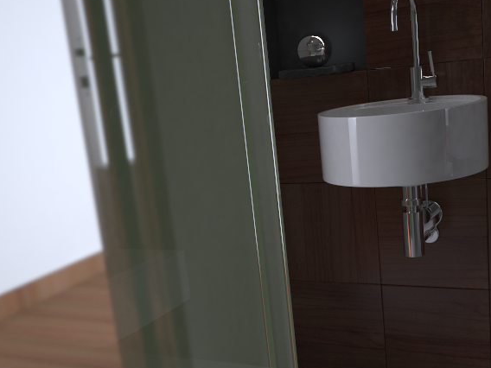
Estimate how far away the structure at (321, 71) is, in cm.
223.5
